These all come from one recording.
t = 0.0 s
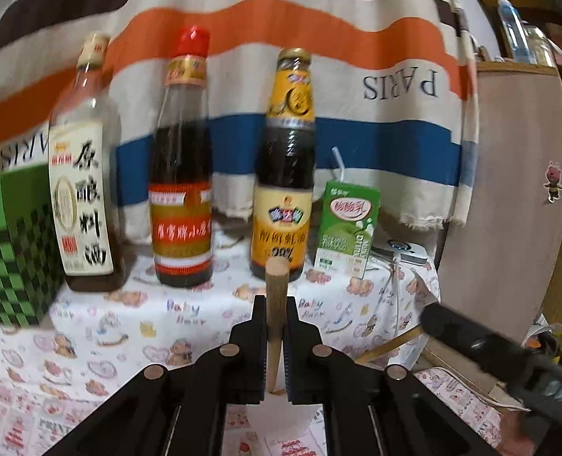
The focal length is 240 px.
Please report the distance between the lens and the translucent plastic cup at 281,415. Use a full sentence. From the lens, the translucent plastic cup at 281,415 is about 16.9 cm away.
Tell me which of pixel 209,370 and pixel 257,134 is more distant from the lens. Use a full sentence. Of pixel 209,370 and pixel 257,134, the more distant from the viewpoint is pixel 257,134.
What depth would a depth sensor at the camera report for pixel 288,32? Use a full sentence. Measured from the camera, pixel 288,32 is 19.9 cm away.
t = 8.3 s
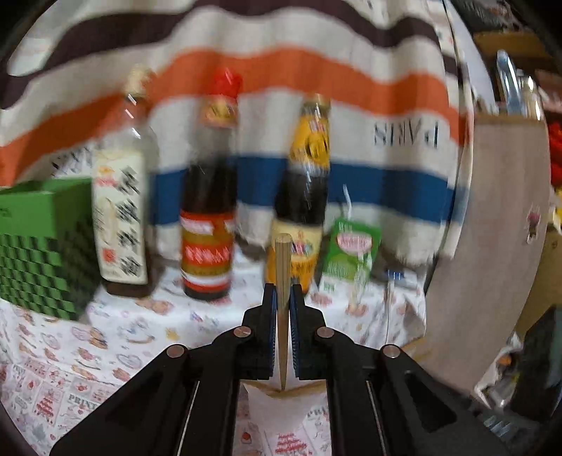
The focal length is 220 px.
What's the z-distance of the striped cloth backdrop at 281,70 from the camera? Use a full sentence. The striped cloth backdrop at 281,70 sits 19.7 cm from the camera.
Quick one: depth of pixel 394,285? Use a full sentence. Seen from the camera, pixel 394,285 lies at a depth of 32.2 cm.
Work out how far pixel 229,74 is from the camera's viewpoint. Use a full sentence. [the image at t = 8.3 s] The scene depth at pixel 229,74 is 17.6 cm.
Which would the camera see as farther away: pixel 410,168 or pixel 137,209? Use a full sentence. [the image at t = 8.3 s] Ranking pixel 410,168 and pixel 137,209 by depth, the farther comes out as pixel 410,168.
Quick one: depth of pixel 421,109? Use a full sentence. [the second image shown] Pixel 421,109 is at a depth of 19.4 cm.
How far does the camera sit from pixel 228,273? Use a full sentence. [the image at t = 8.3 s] The scene depth at pixel 228,273 is 24.2 cm.
